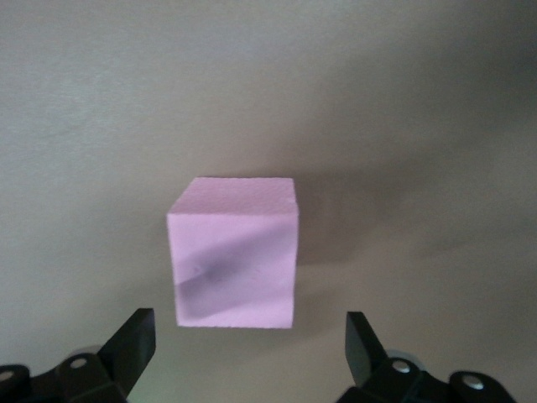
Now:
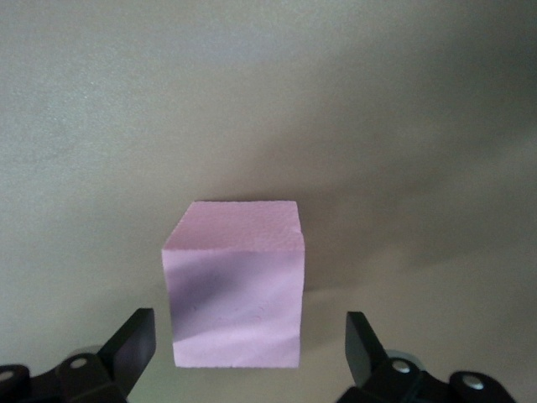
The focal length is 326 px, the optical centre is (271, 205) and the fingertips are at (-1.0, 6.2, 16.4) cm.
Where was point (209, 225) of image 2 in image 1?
[211, 196]
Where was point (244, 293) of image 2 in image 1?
[242, 255]
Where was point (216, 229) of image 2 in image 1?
[217, 199]
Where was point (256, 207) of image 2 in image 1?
[255, 182]
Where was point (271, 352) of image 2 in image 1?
[266, 313]
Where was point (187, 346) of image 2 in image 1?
[189, 306]
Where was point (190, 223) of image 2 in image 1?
[193, 194]
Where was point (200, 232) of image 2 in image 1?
[203, 201]
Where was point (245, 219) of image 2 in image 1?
[244, 191]
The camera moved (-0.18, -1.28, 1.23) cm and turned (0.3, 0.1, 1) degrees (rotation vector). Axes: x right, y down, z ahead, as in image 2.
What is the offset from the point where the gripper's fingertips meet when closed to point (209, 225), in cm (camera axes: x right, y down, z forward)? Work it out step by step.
Match in image 1: (211, 196)
Lens distortion: small
Without the rotation = (211, 196) rotated by (-0.3, -0.1, -1) degrees = (210, 199)
Parallax in y = 199 - 225 = -26 px
Pixels from centre = 199 - 205 = -6 px
Depth = (focal length · move down - pixels from centre · move ahead) / parallax = (326 · (-1.28) - (-6) · 1.23) / (-26) = (-417.28 - (-7.38)) / (-26) = -409.9 / (-26) = 15.8 cm
Right of the camera = (x - centre x) · depth / focal length = (209 - 271) · 15.8 / 326 = -3.0 cm
Down from the camera = (y - centre y) · depth / focal length = (225 - 205) · 15.8 / 326 = 1.0 cm
Offset = (right, down, depth) - fingertips = (-3.0, 1.0, 15.8) - (-1.0, 6.2, 16.4) = (-2.0, -5.2, -0.6) cm
Between the fingers? no
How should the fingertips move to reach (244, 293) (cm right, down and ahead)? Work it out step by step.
Match in image 1: (242, 255)
Lens distortion: small
Without the rotation = (242, 255) rotated by (-0.3, -0.1, -1) degrees = (242, 257)
Parallax in y = 257 - 293 = -36 px
Pixels from centre = 257 - 205 = 52 px
Depth = (focal length · move down - pixels from centre · move ahead) / parallax = (326 · (-1.28) - 52 · 1.23) / (-36) = (-417.28 - 63.96) / (-36) = -481.24 / (-36) = 13.4 cm
Right of the camera = (x - centre x) · depth / focal length = (244 - 271) · 13.4 / 326 = -1.1 cm
Down from the camera = (y - centre y) · depth / focal length = (293 - 205) · 13.4 / 326 = 3.6 cm
Offset = (right, down, depth) - fingertips = (-1.1, 3.6, 13.4) - (-1.0, 6.2, 16.4) = (-0.1, -2.6, -3.0) cm
Between the fingers? no
